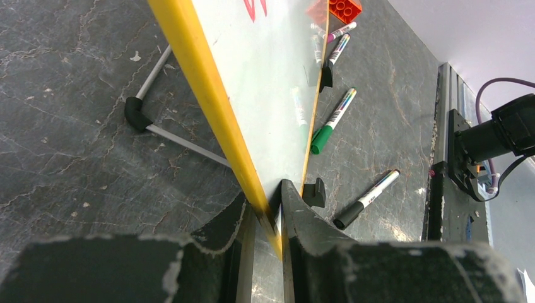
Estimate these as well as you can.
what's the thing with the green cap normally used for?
Writing or drawing

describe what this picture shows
A dark gripper is at the edge of a yellow-framed white board, with several markers, a red toy brick and a bent grey tube lying around it.

how far do I still have to push forward to be even with the point at (184, 143)
5.5 cm

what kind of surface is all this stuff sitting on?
It's on a dark grey, stone-look surface with light veins and some scattered specks.

